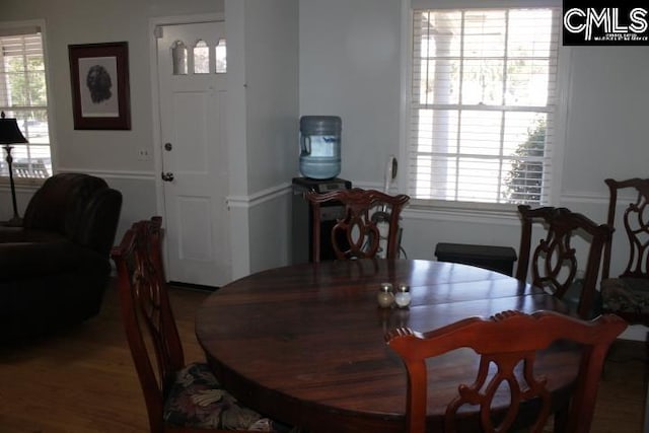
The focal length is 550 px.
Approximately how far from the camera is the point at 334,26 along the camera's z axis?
12.8 ft

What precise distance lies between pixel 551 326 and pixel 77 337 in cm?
330

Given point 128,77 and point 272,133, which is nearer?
point 272,133

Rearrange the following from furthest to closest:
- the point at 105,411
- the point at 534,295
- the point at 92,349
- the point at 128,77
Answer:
the point at 128,77 → the point at 92,349 → the point at 105,411 → the point at 534,295

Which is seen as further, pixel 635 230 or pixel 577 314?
pixel 635 230

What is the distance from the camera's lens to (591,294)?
6.86 ft

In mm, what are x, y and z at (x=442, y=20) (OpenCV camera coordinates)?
(787, -1304, 3648)

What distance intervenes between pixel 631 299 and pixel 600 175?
0.92 m

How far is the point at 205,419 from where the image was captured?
1.73 metres

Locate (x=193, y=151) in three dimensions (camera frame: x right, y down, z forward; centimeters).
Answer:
(-105, -52, 437)

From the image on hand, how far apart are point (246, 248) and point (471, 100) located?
1.78m

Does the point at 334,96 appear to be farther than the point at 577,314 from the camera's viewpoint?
Yes

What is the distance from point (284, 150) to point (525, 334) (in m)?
2.99

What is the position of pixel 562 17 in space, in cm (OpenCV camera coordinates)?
(148, -123, 340)

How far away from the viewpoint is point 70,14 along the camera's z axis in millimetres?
4645

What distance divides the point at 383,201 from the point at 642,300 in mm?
1486

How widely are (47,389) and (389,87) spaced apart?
2811mm

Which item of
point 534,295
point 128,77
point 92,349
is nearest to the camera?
point 534,295

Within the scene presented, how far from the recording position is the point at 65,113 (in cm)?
483

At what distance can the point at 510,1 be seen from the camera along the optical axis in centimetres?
345

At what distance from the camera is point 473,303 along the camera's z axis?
193 centimetres

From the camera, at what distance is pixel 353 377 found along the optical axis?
1408mm

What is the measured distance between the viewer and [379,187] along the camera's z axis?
13.1ft
